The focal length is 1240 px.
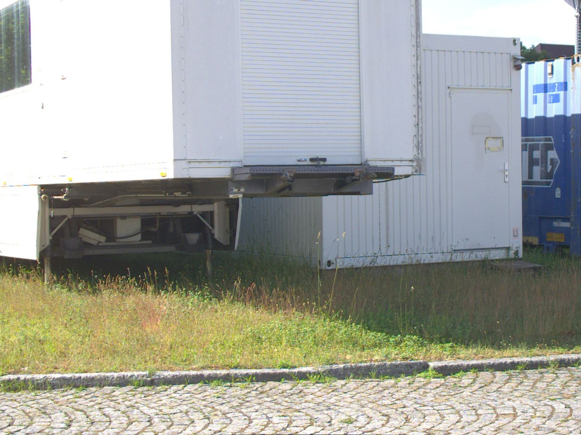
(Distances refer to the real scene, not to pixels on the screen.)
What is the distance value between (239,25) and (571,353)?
378cm

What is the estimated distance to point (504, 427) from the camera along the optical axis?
7.43 metres

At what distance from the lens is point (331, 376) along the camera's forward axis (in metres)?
9.14

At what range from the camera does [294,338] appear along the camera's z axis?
10130 mm

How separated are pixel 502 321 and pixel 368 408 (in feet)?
9.69

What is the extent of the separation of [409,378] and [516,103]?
7.38 metres

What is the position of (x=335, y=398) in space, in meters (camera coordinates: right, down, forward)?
(0.31, 1.23, 8.47)

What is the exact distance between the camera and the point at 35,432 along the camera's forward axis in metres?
7.62

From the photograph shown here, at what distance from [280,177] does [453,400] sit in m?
2.74

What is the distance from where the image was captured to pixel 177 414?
8048 mm

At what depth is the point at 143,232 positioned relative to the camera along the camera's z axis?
14.8m

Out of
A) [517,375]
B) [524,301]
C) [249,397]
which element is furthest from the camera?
[524,301]

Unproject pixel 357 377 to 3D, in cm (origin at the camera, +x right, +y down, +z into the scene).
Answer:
(49, 117, 915)

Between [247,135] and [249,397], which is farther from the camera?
[247,135]

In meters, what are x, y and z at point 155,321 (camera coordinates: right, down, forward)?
(-1.17, 0.89, 10.75)

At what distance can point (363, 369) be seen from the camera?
918cm

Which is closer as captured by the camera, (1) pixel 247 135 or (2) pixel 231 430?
(2) pixel 231 430

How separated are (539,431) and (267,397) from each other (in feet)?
6.82

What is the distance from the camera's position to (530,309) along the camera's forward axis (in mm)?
11904

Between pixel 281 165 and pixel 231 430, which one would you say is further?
pixel 281 165

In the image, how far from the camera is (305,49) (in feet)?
35.4

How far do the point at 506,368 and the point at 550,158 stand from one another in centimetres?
838

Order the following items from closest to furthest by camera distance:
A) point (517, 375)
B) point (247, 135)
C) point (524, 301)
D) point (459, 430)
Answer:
point (459, 430) → point (517, 375) → point (247, 135) → point (524, 301)
